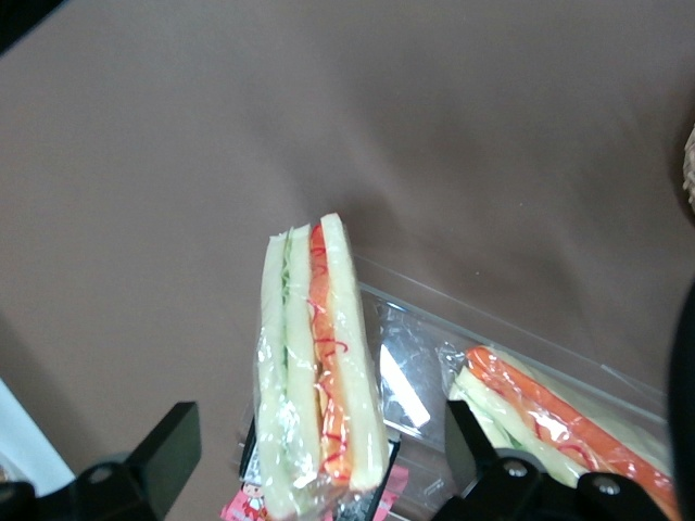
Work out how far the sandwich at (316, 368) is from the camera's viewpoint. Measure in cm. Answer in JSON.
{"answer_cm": 19.3}
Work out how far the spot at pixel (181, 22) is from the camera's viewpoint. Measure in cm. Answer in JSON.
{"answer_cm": 39.1}
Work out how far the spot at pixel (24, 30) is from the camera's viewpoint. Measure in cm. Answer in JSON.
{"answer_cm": 40.6}
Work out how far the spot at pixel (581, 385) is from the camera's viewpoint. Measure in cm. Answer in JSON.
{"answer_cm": 40.7}
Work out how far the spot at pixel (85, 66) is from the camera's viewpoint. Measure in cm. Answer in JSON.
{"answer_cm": 40.4}
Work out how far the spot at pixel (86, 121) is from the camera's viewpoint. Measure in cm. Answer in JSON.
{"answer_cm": 41.2}
